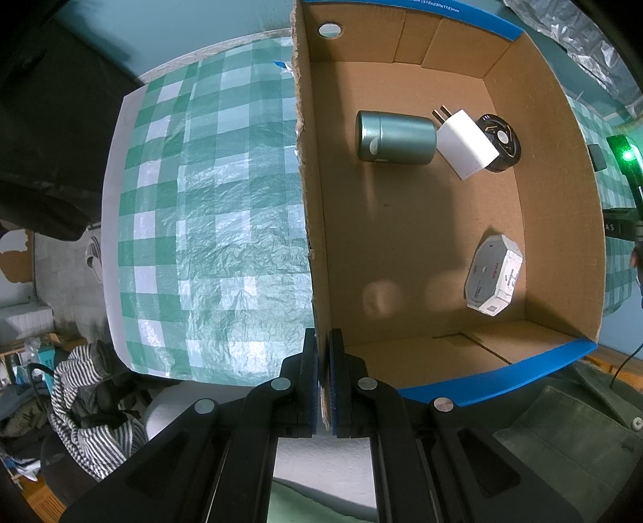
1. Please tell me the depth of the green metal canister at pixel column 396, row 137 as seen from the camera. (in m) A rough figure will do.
approx. 0.16 m
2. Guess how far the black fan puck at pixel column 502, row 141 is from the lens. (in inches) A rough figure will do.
approx. 7 in
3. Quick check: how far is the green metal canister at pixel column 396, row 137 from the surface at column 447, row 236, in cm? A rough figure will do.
approx. 10 cm
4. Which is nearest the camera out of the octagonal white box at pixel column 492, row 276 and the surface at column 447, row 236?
the octagonal white box at pixel column 492, row 276
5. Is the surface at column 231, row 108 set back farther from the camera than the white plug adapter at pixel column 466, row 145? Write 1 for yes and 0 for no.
1
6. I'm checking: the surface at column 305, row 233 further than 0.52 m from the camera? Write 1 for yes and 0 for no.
0
